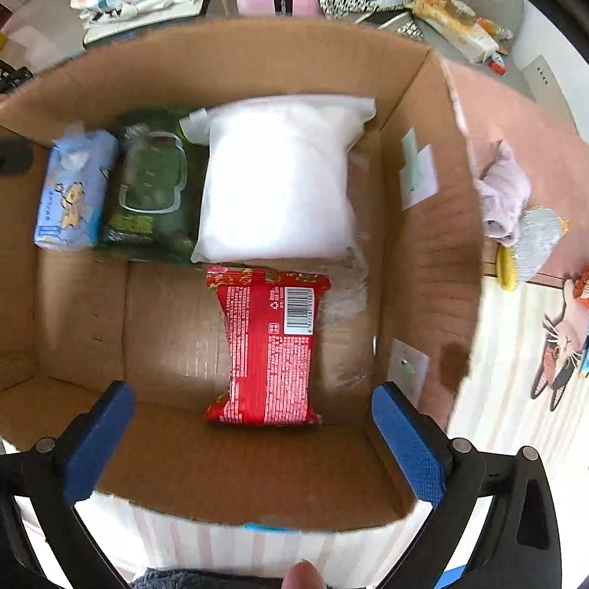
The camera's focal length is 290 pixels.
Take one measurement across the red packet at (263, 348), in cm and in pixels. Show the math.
Real span ≈ 10.1 cm
Endpoints: (258, 426), (269, 269)
Span in pixels = √((269 − 258)² + (426 − 269)²) = 157 px
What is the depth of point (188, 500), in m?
0.119
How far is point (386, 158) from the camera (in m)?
0.175
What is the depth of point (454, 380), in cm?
10.4
